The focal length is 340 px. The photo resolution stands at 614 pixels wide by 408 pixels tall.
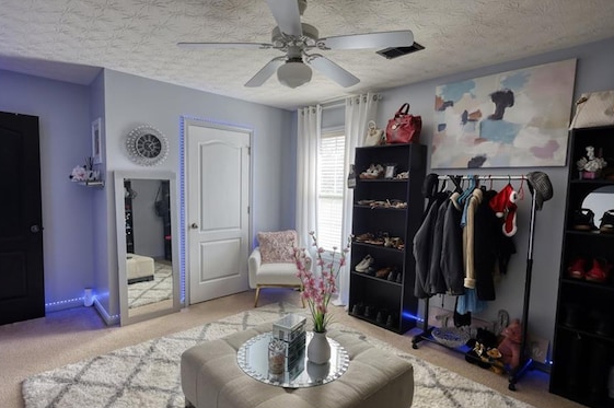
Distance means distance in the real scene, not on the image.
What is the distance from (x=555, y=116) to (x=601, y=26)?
1.94ft

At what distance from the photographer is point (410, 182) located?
10.6 ft

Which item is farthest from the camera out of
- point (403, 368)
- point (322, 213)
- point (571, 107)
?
point (322, 213)

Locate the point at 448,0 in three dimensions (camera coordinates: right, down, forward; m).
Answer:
(0.76, -1.11, 1.93)

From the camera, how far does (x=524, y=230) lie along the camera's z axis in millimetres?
2803

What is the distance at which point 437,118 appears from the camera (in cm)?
328

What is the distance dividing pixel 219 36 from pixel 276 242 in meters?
2.51

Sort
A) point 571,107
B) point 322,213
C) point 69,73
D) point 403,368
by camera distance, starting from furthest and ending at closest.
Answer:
point 322,213 → point 69,73 → point 571,107 → point 403,368

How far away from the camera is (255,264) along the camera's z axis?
12.6 feet

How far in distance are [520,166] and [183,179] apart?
126 inches

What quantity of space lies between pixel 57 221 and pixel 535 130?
4.50m

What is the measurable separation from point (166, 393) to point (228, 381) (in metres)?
0.80

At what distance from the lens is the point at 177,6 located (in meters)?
1.94

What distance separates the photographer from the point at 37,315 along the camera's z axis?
330cm

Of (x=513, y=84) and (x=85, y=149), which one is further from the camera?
(x=85, y=149)

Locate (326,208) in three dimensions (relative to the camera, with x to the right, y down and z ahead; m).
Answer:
(0.24, 0.06, 4.30)

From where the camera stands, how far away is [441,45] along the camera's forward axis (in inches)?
100

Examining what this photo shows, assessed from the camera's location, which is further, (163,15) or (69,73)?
(69,73)

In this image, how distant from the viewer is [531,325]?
9.08ft

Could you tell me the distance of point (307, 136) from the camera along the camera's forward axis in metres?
4.37

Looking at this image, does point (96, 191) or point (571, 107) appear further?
point (96, 191)

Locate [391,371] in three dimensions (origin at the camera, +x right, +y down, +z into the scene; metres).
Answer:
(0.46, 0.92, 1.86)

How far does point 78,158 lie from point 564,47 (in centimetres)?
445
